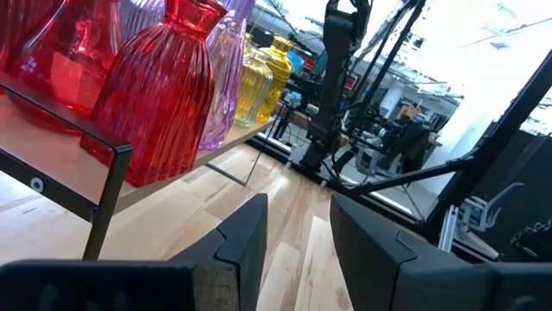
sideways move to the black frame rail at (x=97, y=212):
9.9 cm to the left
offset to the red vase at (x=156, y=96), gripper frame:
7.8 cm to the left, then 3.5 cm up, then 6.1 cm forward
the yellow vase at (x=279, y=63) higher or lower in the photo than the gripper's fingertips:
Higher
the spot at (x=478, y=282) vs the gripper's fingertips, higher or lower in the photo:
Lower
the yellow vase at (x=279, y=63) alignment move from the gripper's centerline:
1.0 cm to the left, then 4.6 cm up
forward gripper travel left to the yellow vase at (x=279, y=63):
31.8 cm
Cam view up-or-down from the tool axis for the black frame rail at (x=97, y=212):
Down
